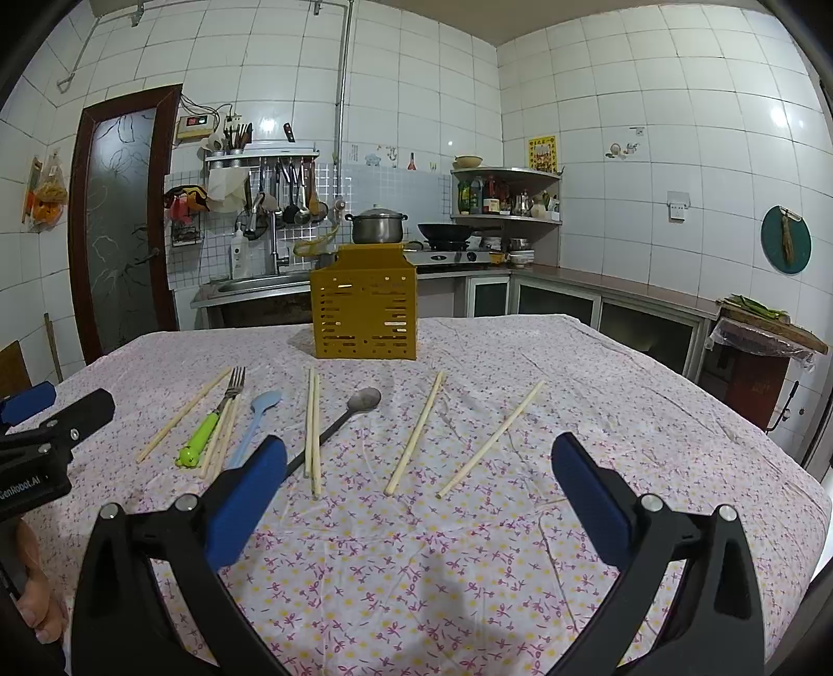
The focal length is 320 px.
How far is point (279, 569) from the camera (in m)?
0.139
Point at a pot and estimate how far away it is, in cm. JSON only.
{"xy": [374, 226], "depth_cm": 138.6}
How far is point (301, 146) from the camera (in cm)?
138.0
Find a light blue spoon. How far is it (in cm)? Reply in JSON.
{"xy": [267, 400], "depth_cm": 33.1}
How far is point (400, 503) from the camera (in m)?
0.202
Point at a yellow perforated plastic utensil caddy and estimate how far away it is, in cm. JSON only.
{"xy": [365, 294], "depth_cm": 43.4}
